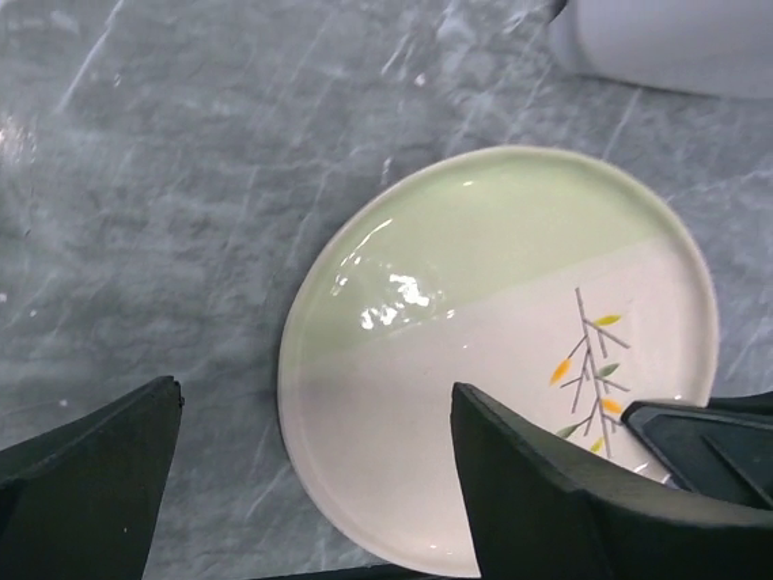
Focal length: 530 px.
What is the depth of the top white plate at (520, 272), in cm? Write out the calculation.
Actual size: about 21.0 cm
Opposite edges: (290, 456), (695, 244)
Apparent size = sqrt((695 - 290)^2 + (456 - 244)^2) = 457 px
Distance = focal length * actual size / apparent size = 530 * 21.0 / 457 = 24.4 cm
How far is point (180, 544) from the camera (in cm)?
23.5
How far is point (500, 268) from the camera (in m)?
0.240
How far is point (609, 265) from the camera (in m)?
0.245
